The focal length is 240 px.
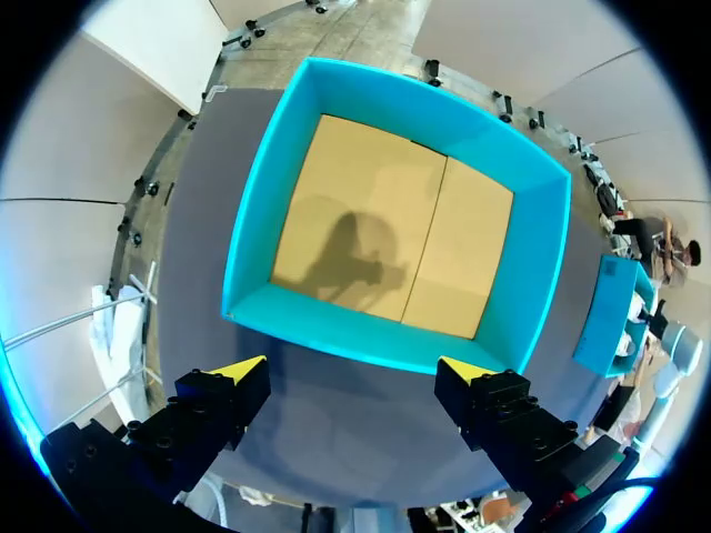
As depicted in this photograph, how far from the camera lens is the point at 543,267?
0.24 metres

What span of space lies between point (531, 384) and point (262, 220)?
2.147 ft

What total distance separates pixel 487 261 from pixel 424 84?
29.0 cm

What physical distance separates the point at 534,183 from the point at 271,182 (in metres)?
0.38

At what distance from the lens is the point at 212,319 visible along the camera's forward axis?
0.35m

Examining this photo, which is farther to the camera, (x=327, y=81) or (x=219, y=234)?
(x=219, y=234)

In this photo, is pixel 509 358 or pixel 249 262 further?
pixel 509 358

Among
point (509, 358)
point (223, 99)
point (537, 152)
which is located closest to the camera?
point (537, 152)

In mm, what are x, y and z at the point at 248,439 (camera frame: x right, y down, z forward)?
(-238, 379, 394)

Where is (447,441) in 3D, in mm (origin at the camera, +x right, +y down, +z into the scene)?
(218, 395, 411)

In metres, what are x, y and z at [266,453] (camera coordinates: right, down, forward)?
(-0.205, 0.426, 0.401)

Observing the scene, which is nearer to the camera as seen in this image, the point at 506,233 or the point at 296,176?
the point at 296,176

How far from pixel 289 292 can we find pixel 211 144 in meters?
0.29

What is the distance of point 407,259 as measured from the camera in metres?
0.35

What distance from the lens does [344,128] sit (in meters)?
0.31

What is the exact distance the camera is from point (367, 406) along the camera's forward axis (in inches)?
15.15

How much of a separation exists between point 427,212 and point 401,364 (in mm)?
227

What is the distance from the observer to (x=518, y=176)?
27.7 cm

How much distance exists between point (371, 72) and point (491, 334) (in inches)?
15.74

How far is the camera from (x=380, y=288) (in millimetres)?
352

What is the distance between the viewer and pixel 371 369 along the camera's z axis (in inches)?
14.72

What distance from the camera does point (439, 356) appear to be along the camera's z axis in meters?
0.26

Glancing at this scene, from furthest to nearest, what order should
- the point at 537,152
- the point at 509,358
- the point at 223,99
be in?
the point at 223,99 > the point at 509,358 > the point at 537,152
